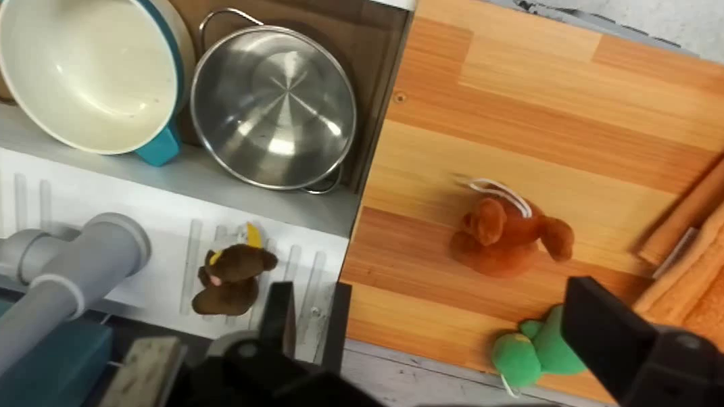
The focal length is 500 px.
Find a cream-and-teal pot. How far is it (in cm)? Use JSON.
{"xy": [92, 75], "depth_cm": 39.6}
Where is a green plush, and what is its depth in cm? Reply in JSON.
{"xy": [539, 355], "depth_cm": 34.7}
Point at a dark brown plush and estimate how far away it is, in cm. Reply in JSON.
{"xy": [230, 278], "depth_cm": 32.0}
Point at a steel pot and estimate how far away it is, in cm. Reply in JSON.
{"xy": [276, 107], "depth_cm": 38.9}
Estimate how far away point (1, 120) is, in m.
0.382
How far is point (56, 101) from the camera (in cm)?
37.7
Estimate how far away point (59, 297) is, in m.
0.285
